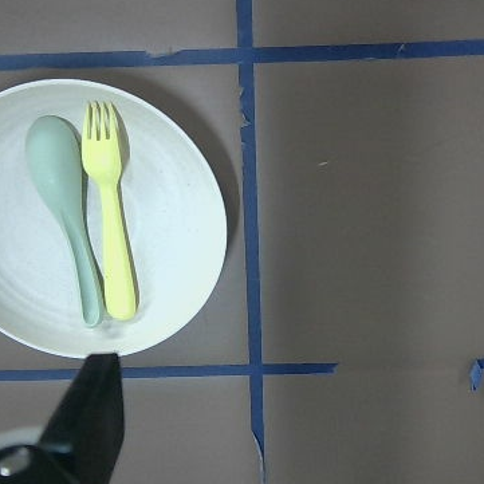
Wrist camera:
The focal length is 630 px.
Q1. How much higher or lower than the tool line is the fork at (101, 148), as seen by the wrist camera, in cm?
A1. up 2.9 cm

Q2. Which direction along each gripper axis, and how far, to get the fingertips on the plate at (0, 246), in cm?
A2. left 20.2 cm; down 4.2 cm; forward 27.3 cm

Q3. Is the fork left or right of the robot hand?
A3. left

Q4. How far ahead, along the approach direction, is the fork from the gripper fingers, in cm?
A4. approx. 25.4 cm

